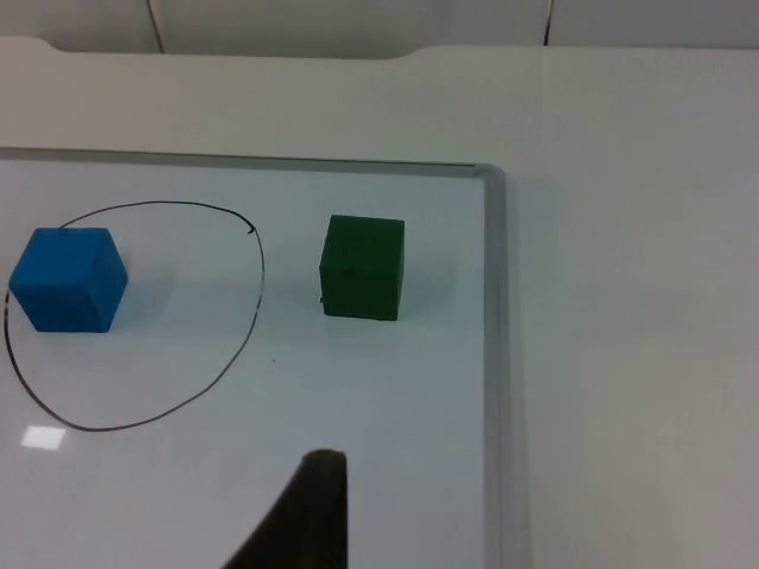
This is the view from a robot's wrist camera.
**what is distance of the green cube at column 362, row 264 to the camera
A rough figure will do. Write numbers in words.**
Eighteen inches

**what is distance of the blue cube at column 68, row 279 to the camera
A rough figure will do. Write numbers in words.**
Eighteen inches

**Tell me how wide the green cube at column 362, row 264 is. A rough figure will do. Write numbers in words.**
Two inches

